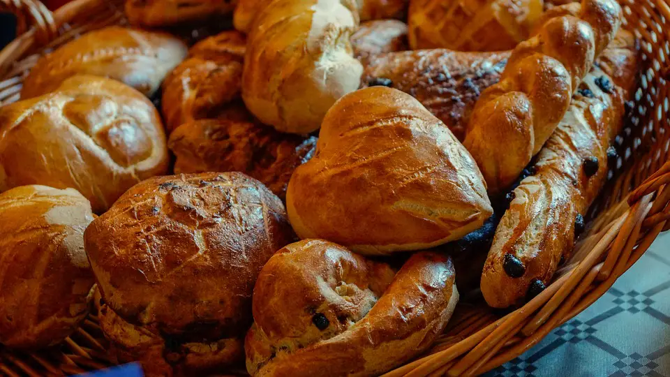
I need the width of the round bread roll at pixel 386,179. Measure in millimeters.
Approx. 98 mm
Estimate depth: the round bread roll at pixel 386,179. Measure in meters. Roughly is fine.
Approx. 0.43 m
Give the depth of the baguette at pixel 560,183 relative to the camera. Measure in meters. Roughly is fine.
Approx. 0.47 m
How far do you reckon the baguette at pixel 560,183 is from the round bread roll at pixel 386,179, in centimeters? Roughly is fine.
Approx. 11 cm
